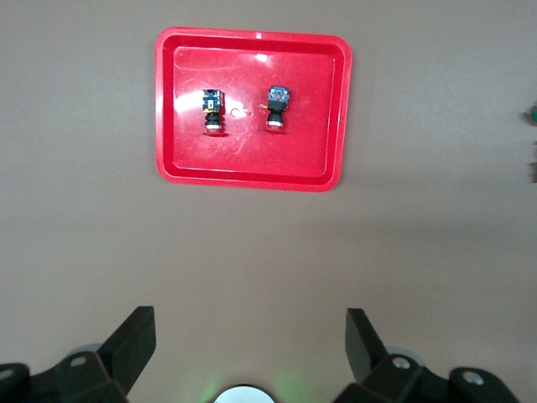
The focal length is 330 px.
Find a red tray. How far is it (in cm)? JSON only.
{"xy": [239, 63], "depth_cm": 57.4}
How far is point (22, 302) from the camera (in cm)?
68.1
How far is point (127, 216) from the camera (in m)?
0.64
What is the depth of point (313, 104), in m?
0.59
